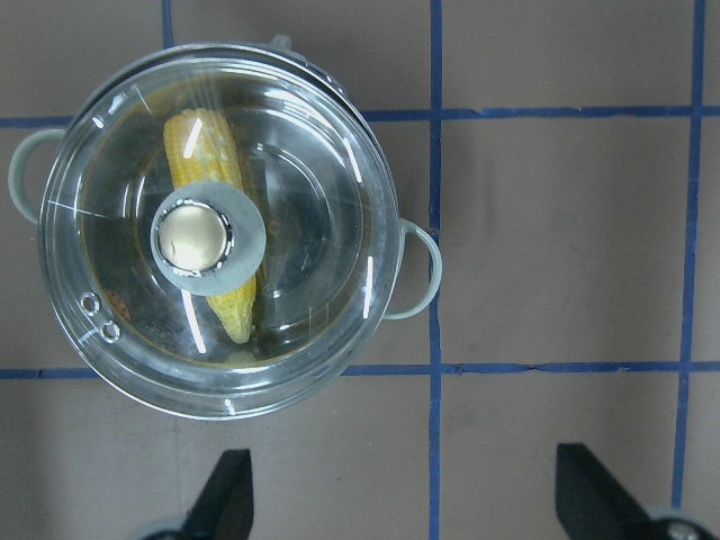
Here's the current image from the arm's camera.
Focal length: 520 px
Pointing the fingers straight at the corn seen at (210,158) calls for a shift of 13 centimeters left and 11 centimeters up.
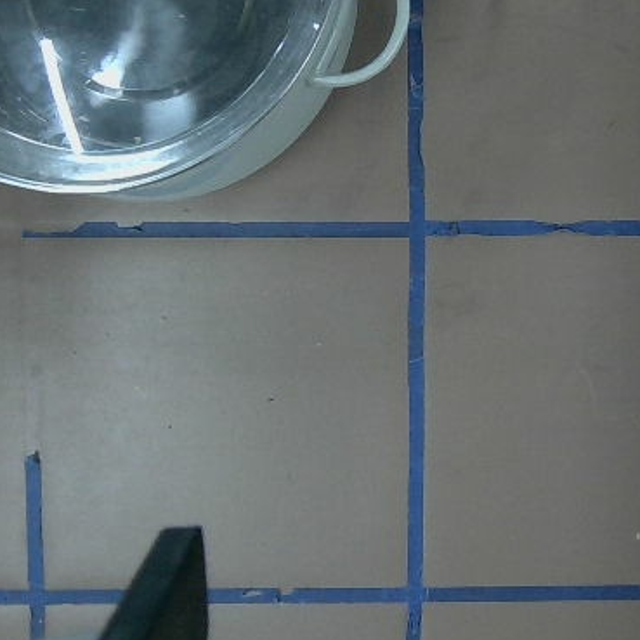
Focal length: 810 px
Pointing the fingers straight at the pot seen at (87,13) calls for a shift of 16 centimeters left and 15 centimeters up.
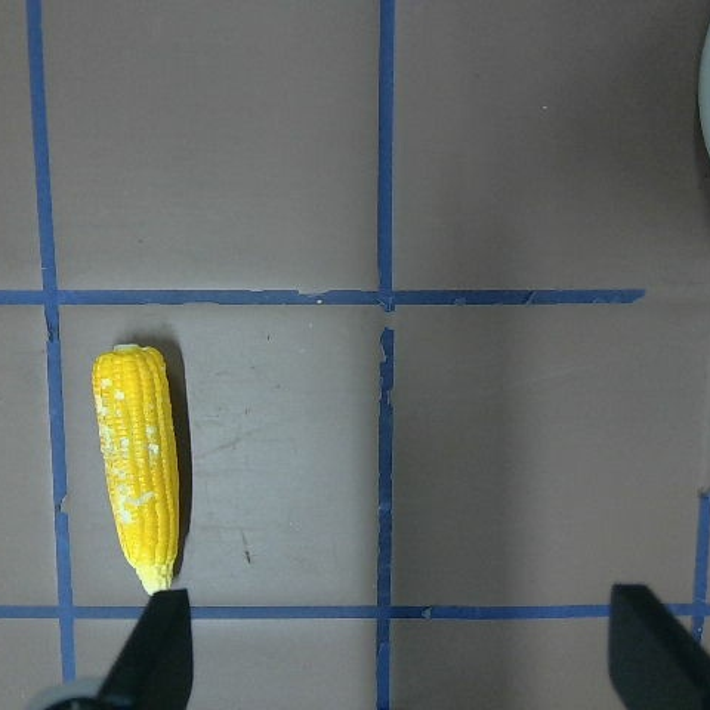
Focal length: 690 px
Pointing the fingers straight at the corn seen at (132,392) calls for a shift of 15 centimeters left and 0 centimeters up.
